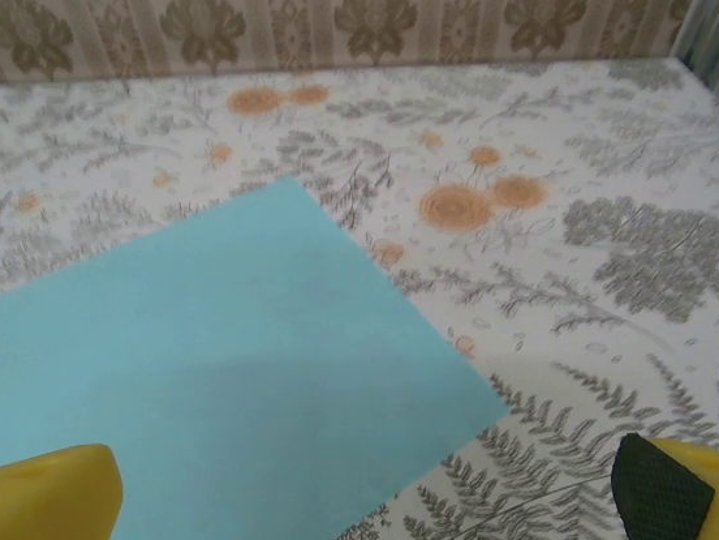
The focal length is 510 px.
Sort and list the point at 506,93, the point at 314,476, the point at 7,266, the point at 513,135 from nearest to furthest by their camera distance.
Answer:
the point at 314,476 < the point at 7,266 < the point at 513,135 < the point at 506,93

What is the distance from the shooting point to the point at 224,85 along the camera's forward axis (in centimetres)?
39.4

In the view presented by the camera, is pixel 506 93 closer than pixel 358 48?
Yes

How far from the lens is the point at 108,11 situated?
1.299 feet

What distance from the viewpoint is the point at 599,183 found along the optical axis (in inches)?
12.12

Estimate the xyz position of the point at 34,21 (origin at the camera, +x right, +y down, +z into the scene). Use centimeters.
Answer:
(-25.6, -19.6, 39.9)

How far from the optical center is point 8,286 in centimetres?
26.0

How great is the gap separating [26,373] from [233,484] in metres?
0.11

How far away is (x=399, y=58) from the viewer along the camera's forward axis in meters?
0.44

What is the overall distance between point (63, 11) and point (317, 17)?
19.8 centimetres

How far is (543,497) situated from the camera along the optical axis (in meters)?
0.18

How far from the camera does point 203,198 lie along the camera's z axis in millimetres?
304

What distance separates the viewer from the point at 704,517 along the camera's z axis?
0.07 meters

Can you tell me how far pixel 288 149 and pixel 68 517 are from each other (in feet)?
0.93

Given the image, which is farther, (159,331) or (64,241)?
(64,241)

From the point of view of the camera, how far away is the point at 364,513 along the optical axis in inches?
7.21

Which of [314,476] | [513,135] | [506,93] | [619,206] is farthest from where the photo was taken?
[506,93]

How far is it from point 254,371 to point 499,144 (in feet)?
0.72

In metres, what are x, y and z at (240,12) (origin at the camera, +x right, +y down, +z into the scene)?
(-0.095, -0.204, 0.402)

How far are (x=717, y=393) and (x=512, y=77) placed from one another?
0.27 metres

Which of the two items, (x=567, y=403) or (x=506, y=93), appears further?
(x=506, y=93)

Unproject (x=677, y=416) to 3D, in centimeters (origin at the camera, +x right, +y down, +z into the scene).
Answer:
(13.1, 6.0, 20.6)

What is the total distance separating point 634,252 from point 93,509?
0.889 feet
